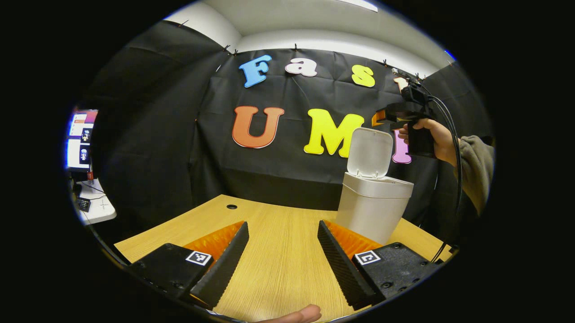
### What's the camera depth reading for the point at <221, 75>?
about 738 millimetres

### Let me know the depth of the point at <285, 90>.
about 747 millimetres

### From this vantage point, how far off is the point at <375, 211>?
about 286 millimetres

### Compared with the point at <294, 121>, is the point at <395, 209> closer to the camera?
yes

### I want to know how far the point at <336, 156> is from the camera.
about 736 millimetres

### Please tell me the depth of the point at <226, 72> as seen from the camera.
about 740 millimetres

### What is the Euclidean distance between the point at <221, 75> and the point at <375, 211>?
about 1162 millimetres

### How far is the point at <226, 72> located from the point at <336, 156>?
about 973 millimetres

